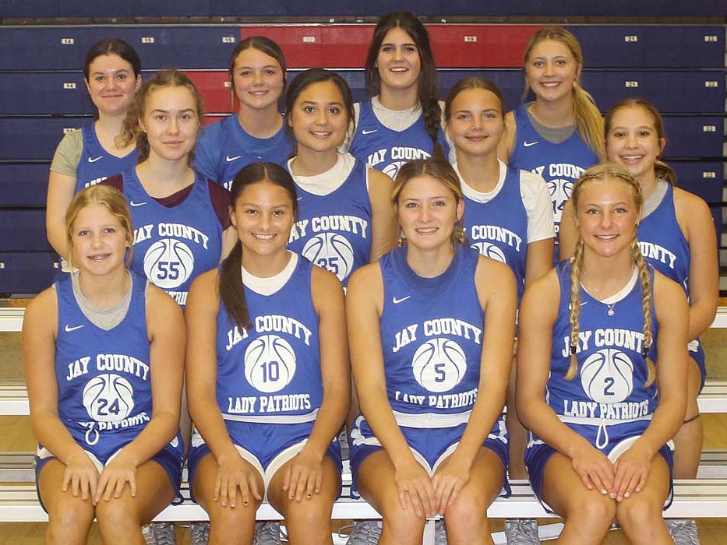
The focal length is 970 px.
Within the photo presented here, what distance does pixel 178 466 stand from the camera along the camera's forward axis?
2434 millimetres

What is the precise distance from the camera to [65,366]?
94.0 inches

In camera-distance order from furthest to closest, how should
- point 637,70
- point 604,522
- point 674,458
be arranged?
point 637,70 > point 674,458 > point 604,522

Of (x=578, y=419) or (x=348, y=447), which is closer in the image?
(x=578, y=419)

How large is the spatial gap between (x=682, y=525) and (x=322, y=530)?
1.13 metres

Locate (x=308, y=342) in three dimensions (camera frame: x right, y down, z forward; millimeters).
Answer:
(-141, 179, 2460)

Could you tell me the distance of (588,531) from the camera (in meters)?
2.16

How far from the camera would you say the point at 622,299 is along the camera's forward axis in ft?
7.92

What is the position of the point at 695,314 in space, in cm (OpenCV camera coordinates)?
(92, 12, 269)

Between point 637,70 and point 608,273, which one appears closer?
point 608,273

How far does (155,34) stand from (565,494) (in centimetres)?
462

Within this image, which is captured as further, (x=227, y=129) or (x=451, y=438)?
(x=227, y=129)

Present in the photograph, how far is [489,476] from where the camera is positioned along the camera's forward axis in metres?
2.28

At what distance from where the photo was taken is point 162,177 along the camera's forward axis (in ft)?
8.96

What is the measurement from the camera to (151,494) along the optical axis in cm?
226

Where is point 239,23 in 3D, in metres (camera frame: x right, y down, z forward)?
(-0.78, -1.57, 6.11)

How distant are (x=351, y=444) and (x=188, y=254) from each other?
0.69 meters

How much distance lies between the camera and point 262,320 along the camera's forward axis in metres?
2.46

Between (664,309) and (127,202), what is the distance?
1460 millimetres

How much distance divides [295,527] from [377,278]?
65cm

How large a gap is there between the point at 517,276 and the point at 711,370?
2375 millimetres

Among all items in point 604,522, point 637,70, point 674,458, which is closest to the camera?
point 604,522

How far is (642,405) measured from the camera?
7.83 feet
